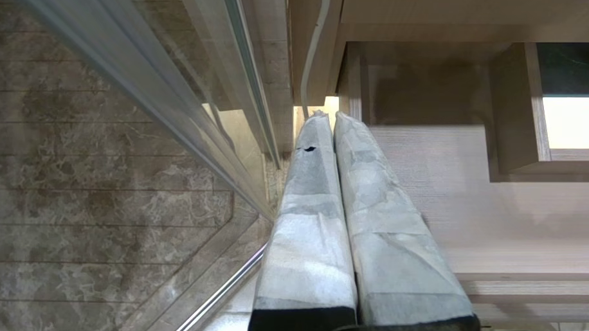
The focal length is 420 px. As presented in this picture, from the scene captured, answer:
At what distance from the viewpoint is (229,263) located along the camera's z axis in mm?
800

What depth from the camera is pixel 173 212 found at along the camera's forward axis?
82.2cm

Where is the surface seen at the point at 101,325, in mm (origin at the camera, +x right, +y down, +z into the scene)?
(-355, 293, 776)

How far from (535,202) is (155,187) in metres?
0.67

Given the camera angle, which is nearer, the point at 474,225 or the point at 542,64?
the point at 542,64

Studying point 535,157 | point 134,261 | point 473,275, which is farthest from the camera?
point 134,261

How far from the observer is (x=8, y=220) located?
0.80 m

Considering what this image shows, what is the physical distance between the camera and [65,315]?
0.78m

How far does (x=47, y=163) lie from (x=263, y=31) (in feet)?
2.15

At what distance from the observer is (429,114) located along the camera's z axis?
25.96 inches

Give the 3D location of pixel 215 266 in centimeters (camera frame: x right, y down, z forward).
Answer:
(-15.2, 19.0, 80.1)

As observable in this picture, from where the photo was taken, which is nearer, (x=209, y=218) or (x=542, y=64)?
(x=542, y=64)

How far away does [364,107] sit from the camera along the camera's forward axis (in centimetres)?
65.9

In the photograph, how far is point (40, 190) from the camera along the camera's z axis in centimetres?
81.3

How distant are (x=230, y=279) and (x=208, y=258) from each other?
0.06m

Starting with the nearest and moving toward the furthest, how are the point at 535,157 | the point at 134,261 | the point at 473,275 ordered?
the point at 535,157 < the point at 473,275 < the point at 134,261

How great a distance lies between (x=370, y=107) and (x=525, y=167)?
23.5cm

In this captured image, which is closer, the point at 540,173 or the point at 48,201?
the point at 540,173

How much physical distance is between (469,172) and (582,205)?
19.4 cm

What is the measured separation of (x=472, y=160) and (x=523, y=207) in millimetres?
107

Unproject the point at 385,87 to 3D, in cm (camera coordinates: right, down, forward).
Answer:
(14.2, -12.5, 66.3)

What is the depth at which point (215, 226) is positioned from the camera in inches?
32.39

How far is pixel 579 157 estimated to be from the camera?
559mm
